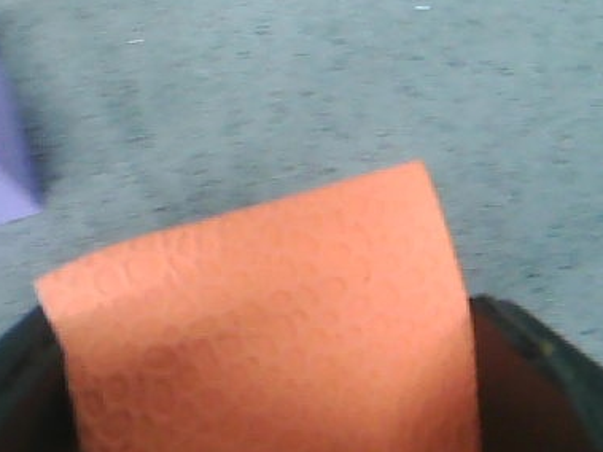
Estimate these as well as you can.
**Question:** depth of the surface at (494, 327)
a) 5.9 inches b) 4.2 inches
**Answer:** b

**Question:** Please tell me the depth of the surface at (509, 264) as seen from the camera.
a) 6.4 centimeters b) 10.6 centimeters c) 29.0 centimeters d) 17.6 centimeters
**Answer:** c

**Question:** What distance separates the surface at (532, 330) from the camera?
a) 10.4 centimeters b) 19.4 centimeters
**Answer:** a

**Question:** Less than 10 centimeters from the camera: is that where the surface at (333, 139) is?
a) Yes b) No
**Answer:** b

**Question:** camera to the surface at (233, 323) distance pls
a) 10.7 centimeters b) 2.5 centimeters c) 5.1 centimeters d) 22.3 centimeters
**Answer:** a

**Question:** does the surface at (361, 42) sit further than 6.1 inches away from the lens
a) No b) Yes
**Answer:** b

